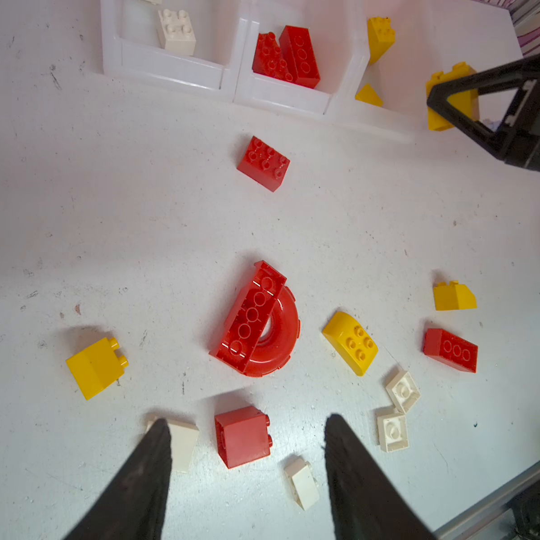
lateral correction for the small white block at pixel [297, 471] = right
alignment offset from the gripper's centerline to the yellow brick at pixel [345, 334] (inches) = right by 4 and down by 5
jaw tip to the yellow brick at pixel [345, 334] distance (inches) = 10
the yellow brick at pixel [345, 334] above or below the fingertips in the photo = above
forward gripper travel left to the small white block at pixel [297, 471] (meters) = 0.11
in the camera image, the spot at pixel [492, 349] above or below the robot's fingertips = above
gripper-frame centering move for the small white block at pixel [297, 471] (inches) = right by 2 and down by 8
